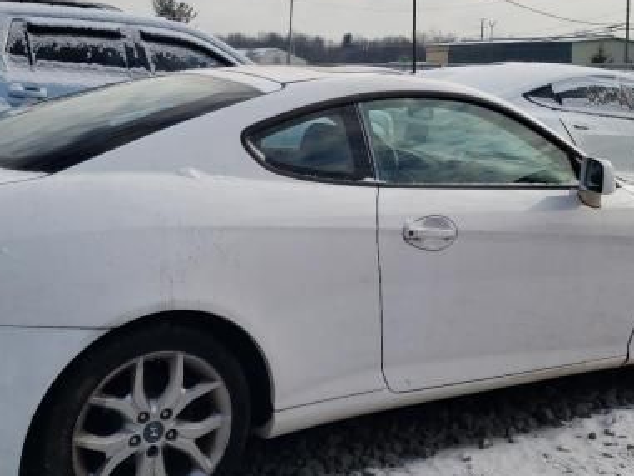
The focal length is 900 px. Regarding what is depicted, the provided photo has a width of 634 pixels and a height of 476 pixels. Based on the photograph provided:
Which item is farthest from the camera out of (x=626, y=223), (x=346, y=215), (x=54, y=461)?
(x=626, y=223)

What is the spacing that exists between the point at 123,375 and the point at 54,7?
437cm

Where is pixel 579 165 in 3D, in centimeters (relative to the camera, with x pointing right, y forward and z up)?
(106, 373, 29)

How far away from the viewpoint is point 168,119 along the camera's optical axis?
9.50 ft

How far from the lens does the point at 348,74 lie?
3.38m

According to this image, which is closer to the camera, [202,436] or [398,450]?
[202,436]

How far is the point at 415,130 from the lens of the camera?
3.30m

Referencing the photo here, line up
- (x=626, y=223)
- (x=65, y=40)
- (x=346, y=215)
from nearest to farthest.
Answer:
(x=346, y=215) → (x=626, y=223) → (x=65, y=40)

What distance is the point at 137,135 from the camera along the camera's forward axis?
2.80 m

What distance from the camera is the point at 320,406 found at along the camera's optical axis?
2.98m

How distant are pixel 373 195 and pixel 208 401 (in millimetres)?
874

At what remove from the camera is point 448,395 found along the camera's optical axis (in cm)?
332

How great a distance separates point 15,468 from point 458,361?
1592 mm

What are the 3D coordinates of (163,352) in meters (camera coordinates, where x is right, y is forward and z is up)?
(-0.44, 2.60, -0.33)

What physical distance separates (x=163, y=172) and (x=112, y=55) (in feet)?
12.6

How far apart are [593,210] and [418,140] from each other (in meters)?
0.83

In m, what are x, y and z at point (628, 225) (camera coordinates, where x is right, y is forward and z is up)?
(1.25, 3.72, 0.05)

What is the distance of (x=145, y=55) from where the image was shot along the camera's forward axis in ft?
20.9

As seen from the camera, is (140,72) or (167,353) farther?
(140,72)

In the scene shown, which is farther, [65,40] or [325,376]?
[65,40]

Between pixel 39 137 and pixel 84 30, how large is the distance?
3493 mm

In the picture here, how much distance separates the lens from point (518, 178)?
3.53 metres

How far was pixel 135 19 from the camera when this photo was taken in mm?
6383
